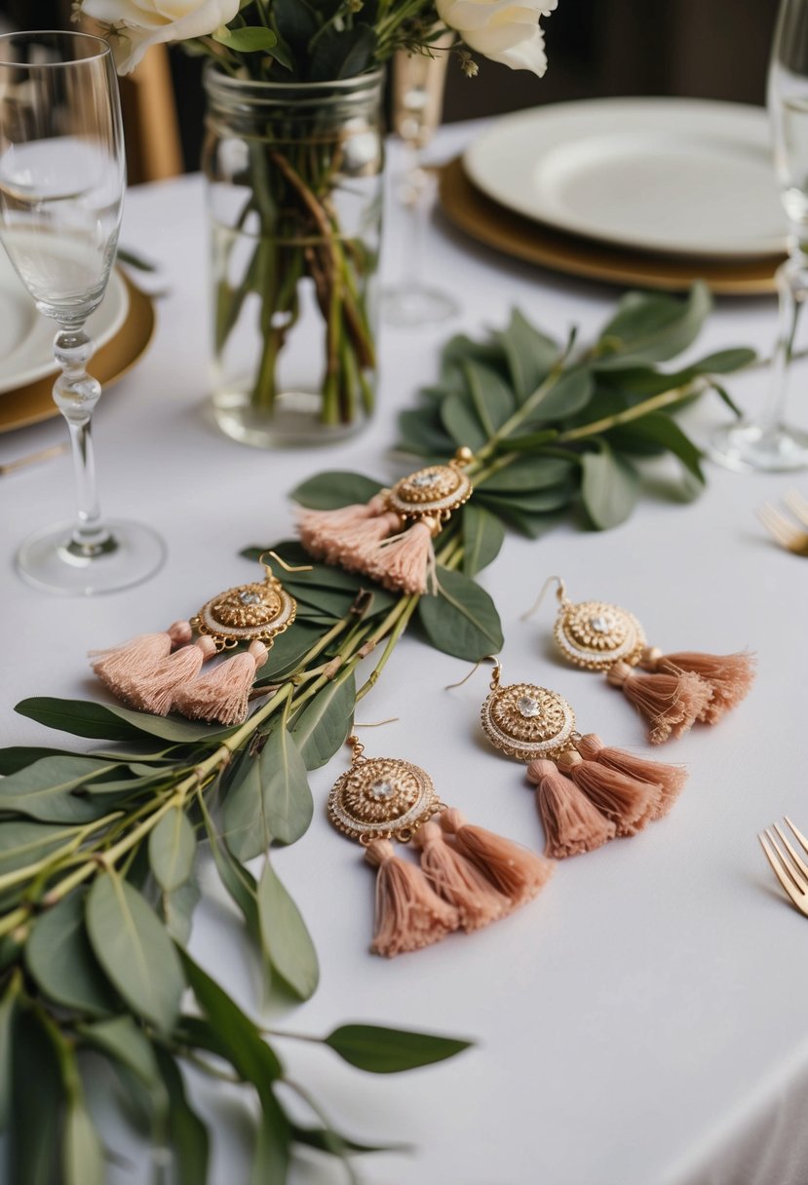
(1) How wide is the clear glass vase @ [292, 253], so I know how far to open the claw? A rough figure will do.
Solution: The span of the clear glass vase @ [292, 253] from edge to edge is 8 cm.
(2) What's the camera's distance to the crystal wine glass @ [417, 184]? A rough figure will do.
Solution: The distance between the lens and the crystal wine glass @ [417, 184] is 102 cm.
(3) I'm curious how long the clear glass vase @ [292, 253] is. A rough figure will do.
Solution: In the real world, the longest dimension of the clear glass vase @ [292, 253] is about 18 cm.
